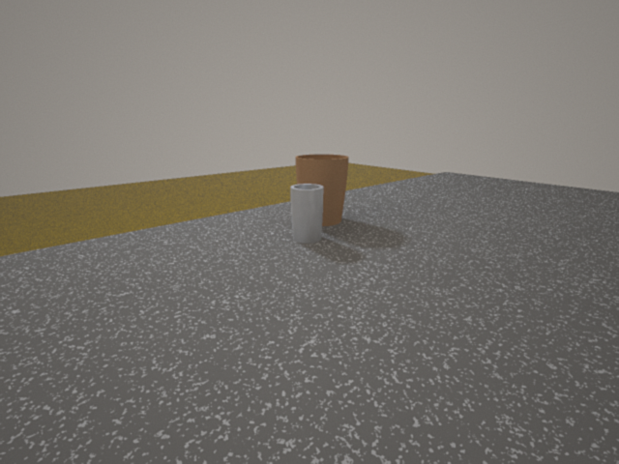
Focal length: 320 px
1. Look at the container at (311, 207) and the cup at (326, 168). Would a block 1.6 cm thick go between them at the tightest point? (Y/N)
Y.
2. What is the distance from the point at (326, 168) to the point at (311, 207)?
Roughly 7.8 cm.
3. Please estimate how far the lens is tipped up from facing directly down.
Roughly 71°.
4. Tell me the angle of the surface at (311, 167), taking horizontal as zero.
Roughly 88°.
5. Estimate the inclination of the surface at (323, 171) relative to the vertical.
Roughly 3°.
